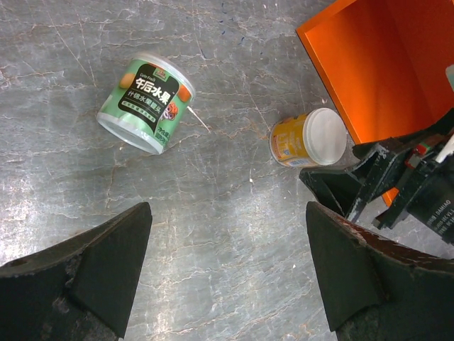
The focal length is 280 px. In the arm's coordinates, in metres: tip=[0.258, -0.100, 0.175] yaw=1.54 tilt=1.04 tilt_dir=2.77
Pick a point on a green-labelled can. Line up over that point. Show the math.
Green-labelled can: pixel (147, 102)
Spot straight below the gripper: (152, 198)
Offset right in the picture: about -0.021 m
Offset up in the picture: about 0.080 m
Picture right, in the arm's axes = (cos(yaw), sin(yaw)) = (cos(1.54), sin(1.54)) = (0.031, 1.000)
Picture up, in the arm's axes = (-sin(yaw), cos(yaw)) = (-1.000, 0.031)
Move = offset right * picture right + offset up * picture up = -0.021 * (0.031, 1.000) + 0.080 * (-1.000, 0.031) = (-0.081, -0.019) m
Target = tip + move = (0.258, -0.100) + (-0.081, -0.019) = (0.177, -0.119) m
Distance to move = sqrt((-0.081)^2 + (-0.019)^2) = 0.083 m
Lined up before moving (within 0.02 m)? 0.083 >= 0.02, so no
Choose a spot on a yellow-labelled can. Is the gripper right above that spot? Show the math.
Yellow-labelled can: pixel (309, 138)
Spot straight below the gripper: (152, 198)
Offset right in the picture: about 0.156 m
Offset up in the picture: about 0.065 m
Picture right, in the arm's axes = (cos(yaw), sin(yaw)) = (cos(1.54), sin(1.54)) = (0.031, 1.000)
Picture up, in the arm's axes = (-sin(yaw), cos(yaw)) = (-1.000, 0.031)
Move = offset right * picture right + offset up * picture up = 0.156 * (0.031, 1.000) + 0.065 * (-1.000, 0.031) = (-0.060, 0.158) m
Target = tip + move = (0.258, -0.100) + (-0.060, 0.158) = (0.198, 0.058) m
Distance to move = sqrt((-0.060)^2 + 0.158^2) = 0.169 m
Lined up (within 0.02 m)? 0.169 >= 0.02, so no
